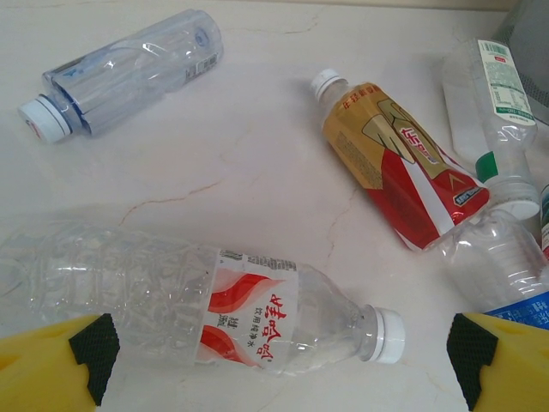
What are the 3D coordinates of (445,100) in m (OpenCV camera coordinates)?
(0.199, -0.122, 0.390)

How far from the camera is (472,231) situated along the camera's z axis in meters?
0.253

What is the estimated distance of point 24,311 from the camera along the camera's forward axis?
0.160 m

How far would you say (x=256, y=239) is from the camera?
263 millimetres

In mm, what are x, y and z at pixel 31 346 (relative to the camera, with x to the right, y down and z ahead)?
(-53, 31, 72)

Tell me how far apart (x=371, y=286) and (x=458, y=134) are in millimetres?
207

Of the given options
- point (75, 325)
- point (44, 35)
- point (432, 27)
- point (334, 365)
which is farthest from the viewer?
point (432, 27)

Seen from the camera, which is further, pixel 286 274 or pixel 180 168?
pixel 180 168

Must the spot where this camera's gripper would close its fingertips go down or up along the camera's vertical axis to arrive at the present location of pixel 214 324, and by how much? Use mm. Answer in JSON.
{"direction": "down", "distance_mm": 24}

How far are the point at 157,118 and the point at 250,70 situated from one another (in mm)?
120

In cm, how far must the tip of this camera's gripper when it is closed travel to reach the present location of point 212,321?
8.4

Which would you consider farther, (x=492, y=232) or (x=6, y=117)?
(x=6, y=117)

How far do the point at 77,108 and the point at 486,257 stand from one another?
32.8 centimetres

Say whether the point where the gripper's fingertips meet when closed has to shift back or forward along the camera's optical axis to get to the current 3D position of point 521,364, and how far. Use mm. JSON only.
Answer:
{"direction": "back", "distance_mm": 27}

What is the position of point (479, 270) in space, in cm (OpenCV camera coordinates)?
(16.2, 5.2, 26.4)

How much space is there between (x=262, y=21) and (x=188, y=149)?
0.748ft

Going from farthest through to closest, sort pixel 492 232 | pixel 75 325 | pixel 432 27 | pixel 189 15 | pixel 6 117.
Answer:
pixel 432 27
pixel 189 15
pixel 6 117
pixel 492 232
pixel 75 325

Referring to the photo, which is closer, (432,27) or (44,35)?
(44,35)

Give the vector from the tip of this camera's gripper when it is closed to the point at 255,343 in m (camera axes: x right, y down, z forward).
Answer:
(-0.011, 0.034, 0.075)

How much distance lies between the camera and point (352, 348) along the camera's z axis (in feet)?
0.627

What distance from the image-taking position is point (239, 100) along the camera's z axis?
1.112 ft

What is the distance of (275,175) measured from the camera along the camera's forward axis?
29.9 centimetres

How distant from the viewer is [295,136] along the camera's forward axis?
327mm

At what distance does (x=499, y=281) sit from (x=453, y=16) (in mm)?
464

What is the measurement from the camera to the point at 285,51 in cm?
39.6

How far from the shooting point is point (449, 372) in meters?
0.236

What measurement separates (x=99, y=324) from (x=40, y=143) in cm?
24.9
